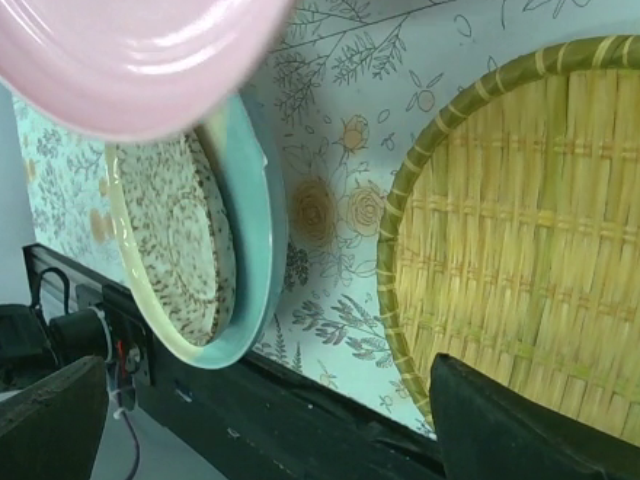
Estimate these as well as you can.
Would lining up on the pink plate at (x=122, y=35) mean heading right?
No
Is the pointing axis of your fingers within 2 inches of the woven yellow plate at (x=559, y=250)?
No
How much more must the gripper move forward for its fingers to be level with the pink plate at (x=122, y=35)? I need it in inches. Spell it out.
Four inches
how far do I still have to push forward to be even with the woven yellow plate at (x=559, y=250)
I need it in inches. Spell it out.
Three inches
